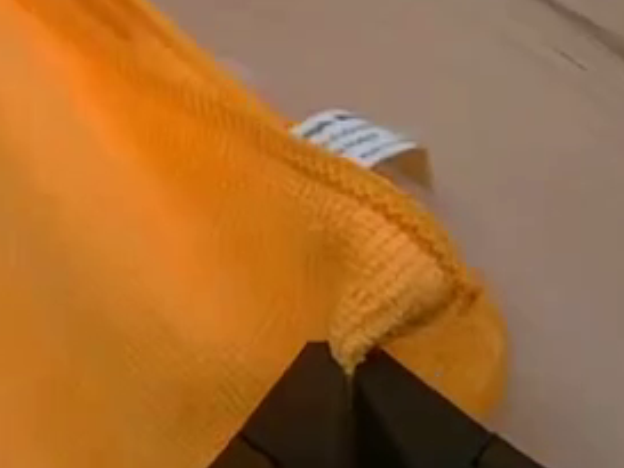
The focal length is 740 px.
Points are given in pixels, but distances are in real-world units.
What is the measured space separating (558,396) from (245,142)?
0.231 feet

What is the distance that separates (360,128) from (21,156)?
0.220ft

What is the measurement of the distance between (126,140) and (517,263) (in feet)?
0.254

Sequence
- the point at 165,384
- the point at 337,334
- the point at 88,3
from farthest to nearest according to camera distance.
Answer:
the point at 88,3 > the point at 165,384 > the point at 337,334

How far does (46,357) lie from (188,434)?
3.1cm

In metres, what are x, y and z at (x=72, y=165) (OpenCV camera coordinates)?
(-0.047, -0.013, 0.143)

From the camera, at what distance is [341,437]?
0.248 ft

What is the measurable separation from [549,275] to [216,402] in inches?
2.50

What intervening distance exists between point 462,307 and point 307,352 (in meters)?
0.038

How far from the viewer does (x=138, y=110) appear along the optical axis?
5.69 inches

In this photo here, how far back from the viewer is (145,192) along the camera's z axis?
14.0 cm

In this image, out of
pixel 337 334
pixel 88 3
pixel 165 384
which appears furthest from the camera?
pixel 88 3

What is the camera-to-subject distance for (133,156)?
0.142m

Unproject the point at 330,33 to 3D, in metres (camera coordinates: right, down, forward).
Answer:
(0.004, -0.042, 0.156)

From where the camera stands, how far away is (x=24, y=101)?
0.148 m

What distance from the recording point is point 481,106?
0.480 ft

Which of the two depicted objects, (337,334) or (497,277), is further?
(497,277)

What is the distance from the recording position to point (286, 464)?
68mm

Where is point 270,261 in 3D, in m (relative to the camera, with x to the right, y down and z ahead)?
(-0.007, 0.005, 0.131)

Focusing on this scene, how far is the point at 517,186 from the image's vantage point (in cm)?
14.0

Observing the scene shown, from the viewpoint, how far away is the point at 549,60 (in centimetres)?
14.7

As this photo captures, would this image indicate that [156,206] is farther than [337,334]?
Yes

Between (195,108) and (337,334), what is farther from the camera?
(195,108)
